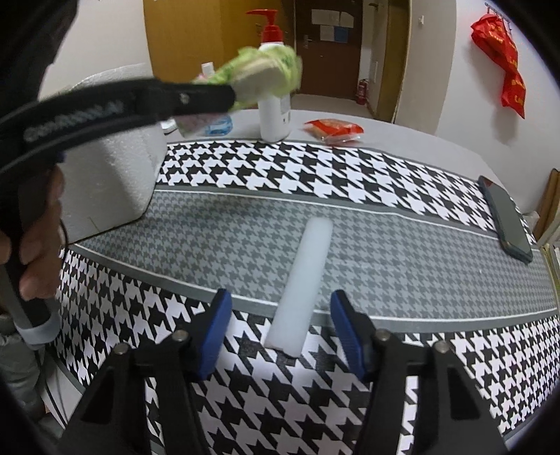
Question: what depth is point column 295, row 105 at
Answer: It's roughly 264.2 cm from the lens.

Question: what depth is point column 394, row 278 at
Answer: It's roughly 14.7 cm from the lens.

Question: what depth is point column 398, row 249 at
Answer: It's roughly 16.3 cm from the lens.

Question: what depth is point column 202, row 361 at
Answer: It's roughly 6.5 cm from the lens.

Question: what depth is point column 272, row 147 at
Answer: It's roughly 27.7 cm from the lens.

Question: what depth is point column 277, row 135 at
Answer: It's roughly 27.7 cm from the lens.

